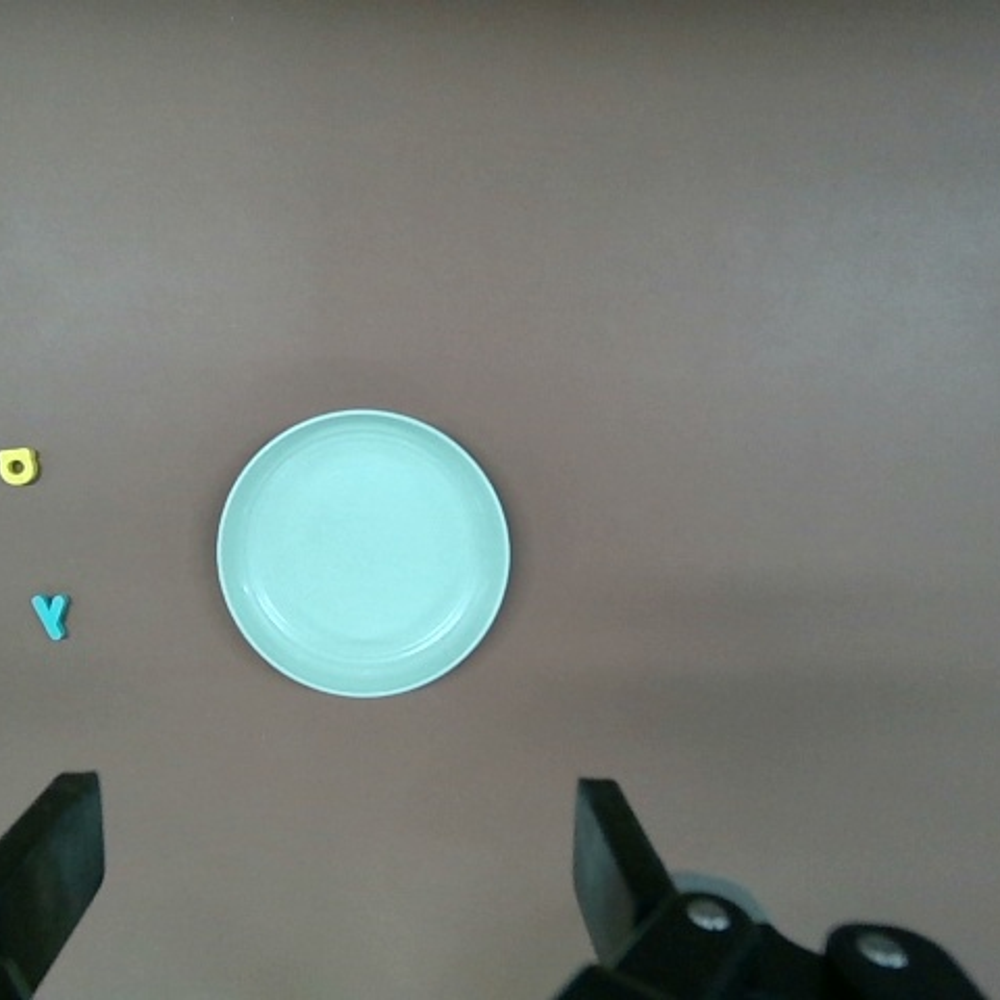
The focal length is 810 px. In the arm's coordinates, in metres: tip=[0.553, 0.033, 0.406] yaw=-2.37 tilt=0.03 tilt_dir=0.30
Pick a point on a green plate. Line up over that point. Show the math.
Green plate: pixel (363, 553)
Going straight down, the gripper lands at: (395, 530)
Gap right in the picture ≈ -0.023 m
Gap up in the picture ≈ -0.017 m
Picture right, in the arm's axes = (cos(yaw), sin(yaw)) = (cos(-2.37), sin(-2.37)) = (-0.717, -0.697)
Picture up, in the arm's axes = (-sin(yaw), cos(yaw)) = (0.697, -0.717)
Move = gap right · picture right + gap up · picture up = -0.023 · (-0.717, -0.697) + (-0.017) · (0.697, -0.717) = (0.005, 0.028) m
New position = tip + move = (0.553, 0.033) + (0.005, 0.028) = (0.558, 0.061) m
Distance to move = √(0.005² + 0.028²) = 0.028 m
Already lined up (within 0.02 m)? 0.028 ≥ 0.02, so no
